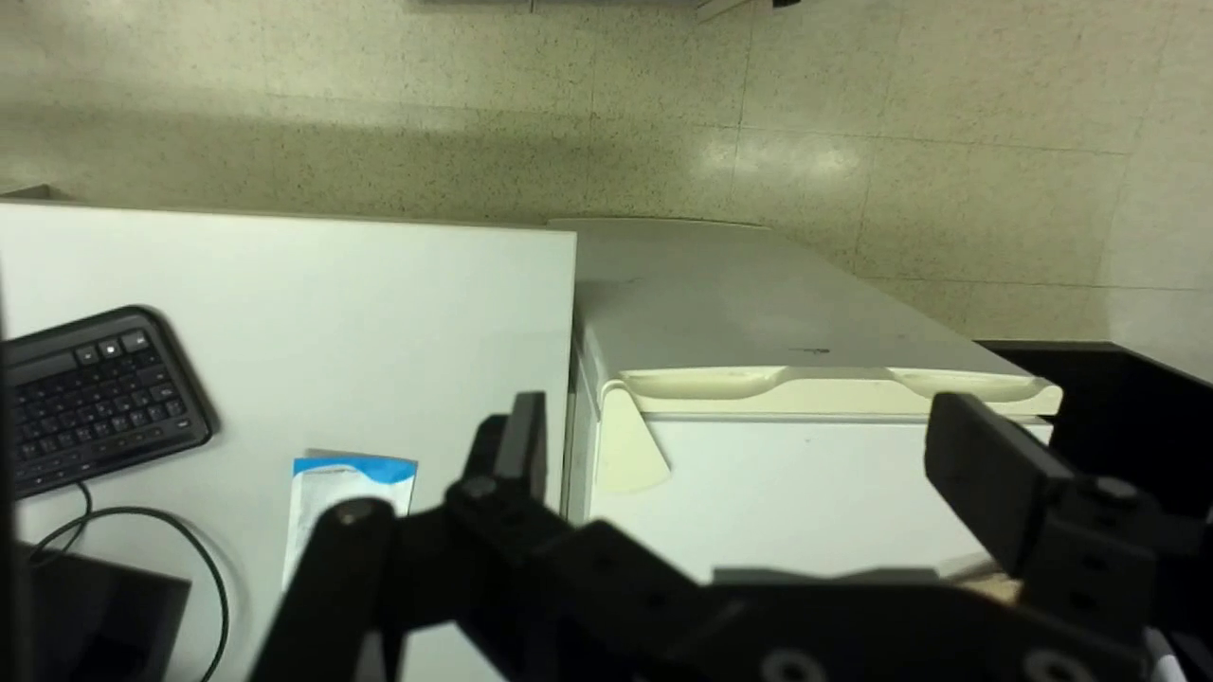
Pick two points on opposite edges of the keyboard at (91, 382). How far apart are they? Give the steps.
Actual size ≈ 17.2 cm
Edge pixels: (74, 322), (118, 469)
Size in the image = √((118 - 74)² + (469 - 322)²) = 153 px
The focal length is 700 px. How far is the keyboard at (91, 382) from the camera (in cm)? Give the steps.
Distance from the camera = focal length · actual size / size in the image = 700 · 17.2 / 153 = 78.7 cm
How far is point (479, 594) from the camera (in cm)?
11.6
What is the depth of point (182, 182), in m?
1.440
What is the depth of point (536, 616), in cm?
9.9
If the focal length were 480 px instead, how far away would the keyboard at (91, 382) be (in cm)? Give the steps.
Distance from the camera = focal length · actual size / size in the image = 480 · 17.2 / 153 = 54.0 cm
